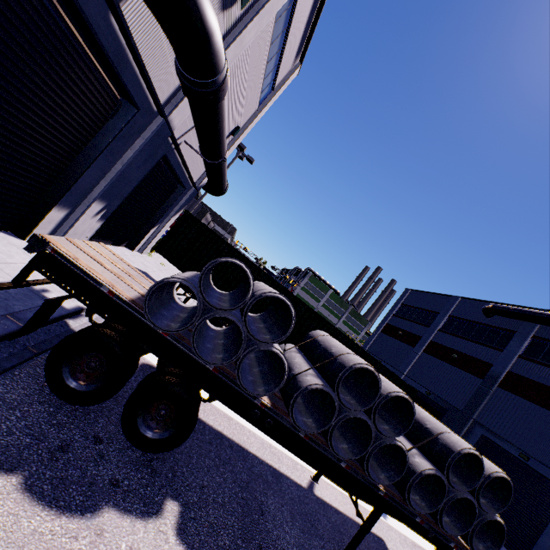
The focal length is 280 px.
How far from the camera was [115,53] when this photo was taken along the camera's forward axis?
17.9ft

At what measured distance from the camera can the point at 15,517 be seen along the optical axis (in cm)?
251

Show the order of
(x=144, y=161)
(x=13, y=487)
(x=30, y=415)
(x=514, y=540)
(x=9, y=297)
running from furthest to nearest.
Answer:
(x=514, y=540)
(x=144, y=161)
(x=9, y=297)
(x=30, y=415)
(x=13, y=487)

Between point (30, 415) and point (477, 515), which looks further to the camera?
point (477, 515)

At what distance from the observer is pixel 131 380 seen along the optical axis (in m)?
5.46

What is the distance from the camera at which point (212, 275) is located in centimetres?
1131

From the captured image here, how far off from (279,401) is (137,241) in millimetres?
12724

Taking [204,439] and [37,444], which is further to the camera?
[204,439]

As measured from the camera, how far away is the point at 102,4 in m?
4.59

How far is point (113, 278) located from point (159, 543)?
3629 millimetres

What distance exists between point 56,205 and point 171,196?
8184 millimetres

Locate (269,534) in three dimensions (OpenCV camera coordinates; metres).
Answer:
(-0.09, 4.19, 4.45)

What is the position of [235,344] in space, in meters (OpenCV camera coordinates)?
(-0.72, 1.24, 4.94)

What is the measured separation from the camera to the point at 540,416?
17250 mm

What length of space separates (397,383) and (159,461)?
9180 mm

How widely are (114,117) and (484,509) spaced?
39.2 feet

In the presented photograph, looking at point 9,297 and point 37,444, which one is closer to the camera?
point 37,444

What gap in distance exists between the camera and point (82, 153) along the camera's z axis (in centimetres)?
695

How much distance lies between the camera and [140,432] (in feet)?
13.3

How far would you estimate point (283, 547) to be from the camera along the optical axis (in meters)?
4.40

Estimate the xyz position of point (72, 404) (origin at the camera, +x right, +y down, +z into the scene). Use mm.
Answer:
(-2868, 1833, 3896)

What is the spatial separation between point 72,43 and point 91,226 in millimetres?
5212

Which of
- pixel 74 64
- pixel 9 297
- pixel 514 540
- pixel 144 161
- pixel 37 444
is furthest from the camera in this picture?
pixel 514 540
